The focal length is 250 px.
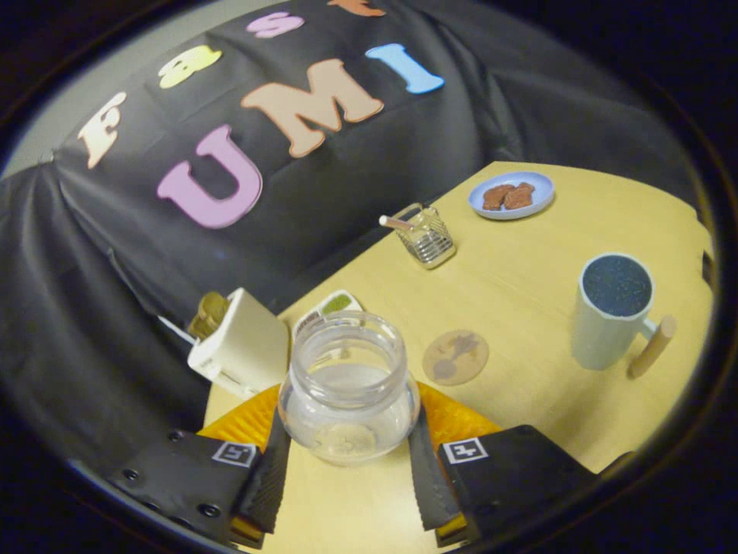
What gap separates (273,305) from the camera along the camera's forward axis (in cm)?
76.2

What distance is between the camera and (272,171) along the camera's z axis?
597mm

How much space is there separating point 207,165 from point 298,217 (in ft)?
1.08

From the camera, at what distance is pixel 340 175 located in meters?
0.66

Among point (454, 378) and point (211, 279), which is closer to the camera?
point (454, 378)

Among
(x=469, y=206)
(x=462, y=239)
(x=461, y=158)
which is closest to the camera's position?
(x=462, y=239)

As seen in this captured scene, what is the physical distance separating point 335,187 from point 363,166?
110 millimetres

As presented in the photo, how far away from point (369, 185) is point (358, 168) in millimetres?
67

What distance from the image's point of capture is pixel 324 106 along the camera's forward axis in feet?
1.81

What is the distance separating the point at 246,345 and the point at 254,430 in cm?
34.2

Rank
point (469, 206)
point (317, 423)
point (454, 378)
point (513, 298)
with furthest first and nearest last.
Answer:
point (469, 206), point (513, 298), point (454, 378), point (317, 423)

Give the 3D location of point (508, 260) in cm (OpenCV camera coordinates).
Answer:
(23.7, -3.4, 38.2)

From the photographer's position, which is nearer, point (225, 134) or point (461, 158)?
point (225, 134)

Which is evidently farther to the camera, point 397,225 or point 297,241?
point 297,241

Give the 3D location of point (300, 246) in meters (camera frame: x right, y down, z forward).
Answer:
(-0.199, -0.104, 0.718)

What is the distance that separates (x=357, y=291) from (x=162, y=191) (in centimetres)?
65.0

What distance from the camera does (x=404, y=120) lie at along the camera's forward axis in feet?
2.09

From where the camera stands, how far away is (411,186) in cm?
74.3

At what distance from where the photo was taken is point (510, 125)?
2.439 feet

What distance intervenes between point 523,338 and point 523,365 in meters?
0.04

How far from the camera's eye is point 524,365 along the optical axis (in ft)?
0.79

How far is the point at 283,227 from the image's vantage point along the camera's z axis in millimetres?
676

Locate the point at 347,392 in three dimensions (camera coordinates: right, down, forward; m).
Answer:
(-0.007, 0.048, 0.082)
